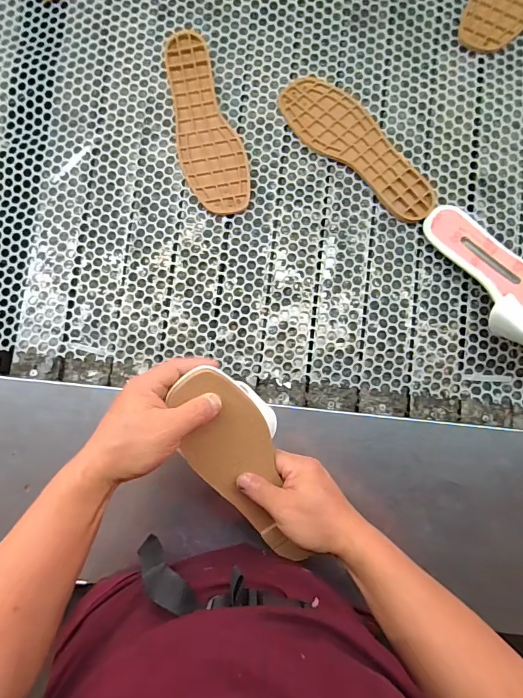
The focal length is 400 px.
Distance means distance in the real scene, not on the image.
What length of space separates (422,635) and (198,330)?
395 mm

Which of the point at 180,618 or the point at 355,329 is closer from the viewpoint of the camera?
the point at 180,618

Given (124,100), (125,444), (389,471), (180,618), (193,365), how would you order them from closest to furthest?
(180,618) < (125,444) < (193,365) < (389,471) < (124,100)

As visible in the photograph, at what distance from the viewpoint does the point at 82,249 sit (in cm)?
55.2

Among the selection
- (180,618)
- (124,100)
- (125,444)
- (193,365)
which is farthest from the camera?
(124,100)

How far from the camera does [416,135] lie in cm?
55.9

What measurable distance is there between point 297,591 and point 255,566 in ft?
0.183

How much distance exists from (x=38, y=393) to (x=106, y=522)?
194 millimetres

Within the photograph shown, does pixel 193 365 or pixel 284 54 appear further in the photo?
pixel 284 54

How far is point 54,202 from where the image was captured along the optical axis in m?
0.557

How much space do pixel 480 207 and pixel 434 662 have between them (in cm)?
52.4

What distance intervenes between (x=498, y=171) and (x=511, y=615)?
1.837ft

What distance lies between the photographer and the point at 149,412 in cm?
34.7

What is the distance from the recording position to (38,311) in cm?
54.3

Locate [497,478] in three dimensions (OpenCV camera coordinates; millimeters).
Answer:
(296, 162, 509)

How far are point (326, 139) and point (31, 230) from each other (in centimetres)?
42.1

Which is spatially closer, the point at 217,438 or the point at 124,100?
the point at 217,438

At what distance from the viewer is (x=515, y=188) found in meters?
0.551

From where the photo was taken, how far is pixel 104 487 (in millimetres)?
338

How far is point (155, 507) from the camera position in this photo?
1.802 ft

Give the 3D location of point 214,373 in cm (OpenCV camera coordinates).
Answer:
(-4.4, 2.3, 38.2)

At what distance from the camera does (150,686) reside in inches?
9.16

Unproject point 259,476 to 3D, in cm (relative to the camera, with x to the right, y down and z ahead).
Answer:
(-0.3, 12.9, 40.9)
